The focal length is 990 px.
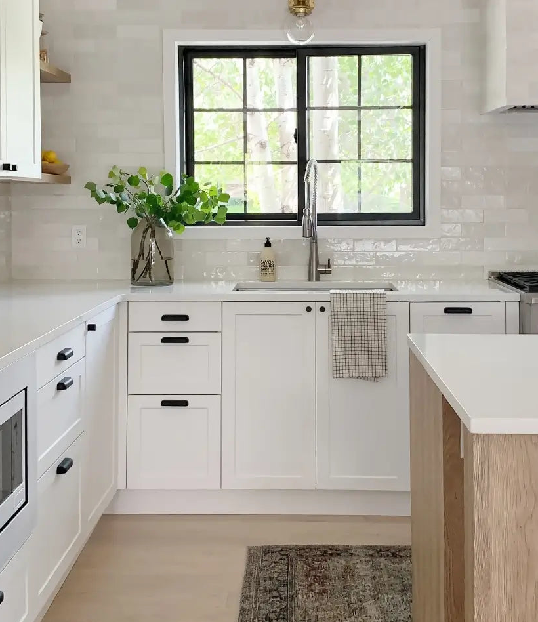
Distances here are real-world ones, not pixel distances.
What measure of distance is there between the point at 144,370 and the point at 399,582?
1.40m

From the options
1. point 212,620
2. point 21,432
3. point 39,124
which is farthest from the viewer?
point 39,124

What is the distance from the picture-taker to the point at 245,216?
15.8 ft

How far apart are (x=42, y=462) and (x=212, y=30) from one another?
2.51 meters

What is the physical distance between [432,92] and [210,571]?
7.94 feet

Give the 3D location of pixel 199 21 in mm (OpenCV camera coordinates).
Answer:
(-322, -1333, 4658)

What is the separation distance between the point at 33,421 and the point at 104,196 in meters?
1.90

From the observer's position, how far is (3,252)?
181 inches

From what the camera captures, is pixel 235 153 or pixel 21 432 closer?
pixel 21 432

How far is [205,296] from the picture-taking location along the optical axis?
13.4 feet

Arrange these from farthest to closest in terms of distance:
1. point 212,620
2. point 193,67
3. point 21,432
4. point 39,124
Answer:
point 193,67 → point 39,124 → point 212,620 → point 21,432

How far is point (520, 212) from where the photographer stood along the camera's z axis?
4.65m

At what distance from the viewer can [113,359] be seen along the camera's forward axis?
4.07m

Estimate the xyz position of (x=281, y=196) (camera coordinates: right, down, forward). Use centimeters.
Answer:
(6, -55, 483)

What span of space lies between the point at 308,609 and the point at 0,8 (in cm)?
228

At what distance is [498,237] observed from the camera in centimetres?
466

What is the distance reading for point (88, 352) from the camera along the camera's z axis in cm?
360

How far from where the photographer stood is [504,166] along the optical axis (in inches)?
183

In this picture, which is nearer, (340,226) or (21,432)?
(21,432)

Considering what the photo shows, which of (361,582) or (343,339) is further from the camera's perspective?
(343,339)

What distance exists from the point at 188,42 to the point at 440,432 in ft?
9.93

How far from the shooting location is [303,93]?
4.79 m

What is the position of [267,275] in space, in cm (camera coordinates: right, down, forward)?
(-1, -16, 463)
